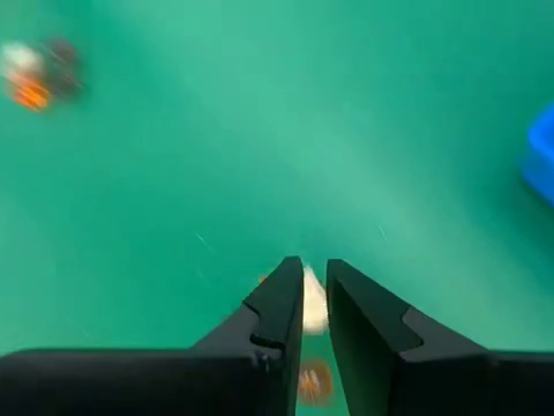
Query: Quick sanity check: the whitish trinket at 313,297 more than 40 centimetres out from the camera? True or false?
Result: false
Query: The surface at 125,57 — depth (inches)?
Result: That's 11 inches.
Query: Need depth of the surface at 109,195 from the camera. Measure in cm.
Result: It's roughly 25 centimetres from the lens.
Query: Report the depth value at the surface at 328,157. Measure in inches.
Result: Close to 9 inches.
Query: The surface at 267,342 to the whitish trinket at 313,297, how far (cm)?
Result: I get 15 centimetres.
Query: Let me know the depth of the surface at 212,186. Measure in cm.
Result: About 24 centimetres.
